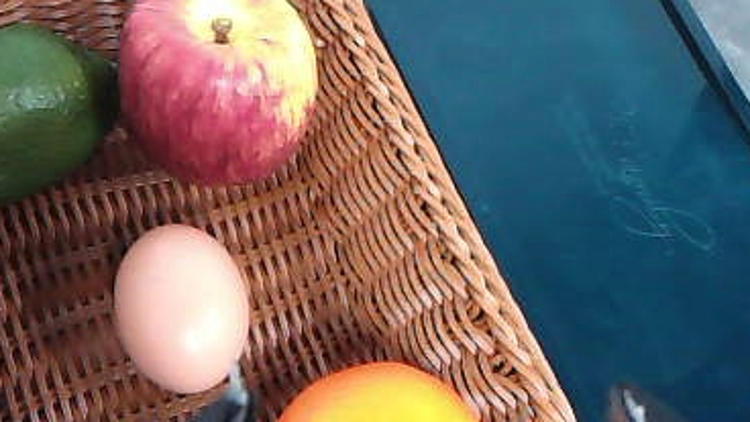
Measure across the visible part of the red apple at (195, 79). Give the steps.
Physical size ≈ 6.7 cm
Edge pixels: (121, 79), (316, 79)
Size in the image = 316 − 121 = 195 px
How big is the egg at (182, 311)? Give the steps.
Physical size ≈ 5.7 cm
Edge pixels: (182, 225), (182, 392)
Size in the image = 392 − 225 = 167 px
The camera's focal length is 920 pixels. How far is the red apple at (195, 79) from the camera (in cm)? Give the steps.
Depth = focal length × physical size / size in the image = 920 × 6.7 / 195 = 31.6 cm
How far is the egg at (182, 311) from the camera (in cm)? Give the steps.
Depth = focal length × physical size / size in the image = 920 × 5.7 / 167 = 31.4 cm
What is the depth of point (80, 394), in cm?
32.3
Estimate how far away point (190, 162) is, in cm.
33.0
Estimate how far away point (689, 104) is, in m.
0.455
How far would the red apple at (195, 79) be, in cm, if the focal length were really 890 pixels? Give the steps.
Depth = focal length × physical size / size in the image = 890 × 6.7 / 195 = 30.6 cm
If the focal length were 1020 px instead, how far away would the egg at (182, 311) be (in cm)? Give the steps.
Depth = focal length × physical size / size in the image = 1020 × 5.7 / 167 = 34.8 cm
